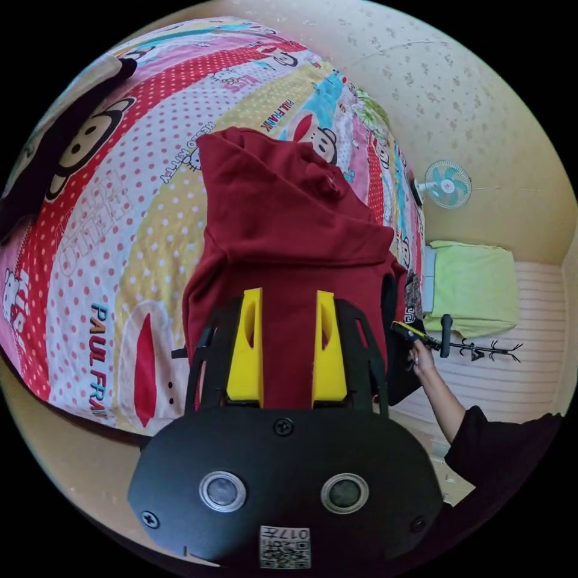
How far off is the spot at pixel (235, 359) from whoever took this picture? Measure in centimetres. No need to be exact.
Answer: Around 7 centimetres.
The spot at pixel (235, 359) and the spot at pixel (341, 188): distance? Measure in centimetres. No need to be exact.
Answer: Around 41 centimetres.
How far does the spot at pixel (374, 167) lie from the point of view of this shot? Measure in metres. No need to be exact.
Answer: Around 0.50 metres.
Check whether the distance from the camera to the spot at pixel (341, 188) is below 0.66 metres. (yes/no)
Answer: Yes.
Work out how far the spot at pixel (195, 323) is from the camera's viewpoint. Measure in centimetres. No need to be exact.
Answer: Around 16 centimetres.
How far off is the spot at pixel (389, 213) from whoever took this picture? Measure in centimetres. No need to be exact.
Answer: Around 53 centimetres.
